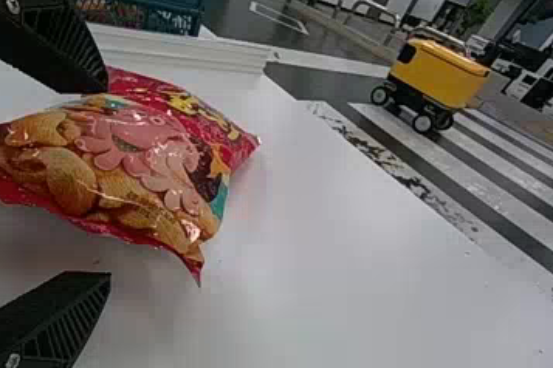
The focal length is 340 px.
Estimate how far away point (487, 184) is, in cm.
272.8
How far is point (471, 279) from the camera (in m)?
0.324
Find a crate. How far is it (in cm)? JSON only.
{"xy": [132, 13], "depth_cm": 49.5}
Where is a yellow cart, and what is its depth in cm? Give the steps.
Pixel: (436, 79)
Edge pixels: (397, 62), (461, 107)
Span in the image = sqrt((461 - 397)^2 + (107 - 62)^2) = 78 px
Real span: about 73.8 cm
Distance = focal length * real span / span in the image = 340 * 73.8 / 78 = 321.7 cm
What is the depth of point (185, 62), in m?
0.522
